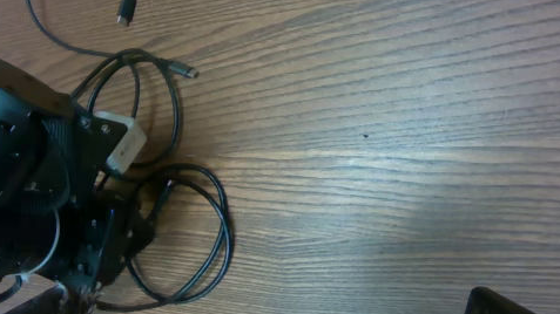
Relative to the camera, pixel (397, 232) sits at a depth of 29.2 cm.
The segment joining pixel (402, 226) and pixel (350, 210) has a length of 4.1 cm.
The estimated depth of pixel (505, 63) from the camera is 27.4 cm.
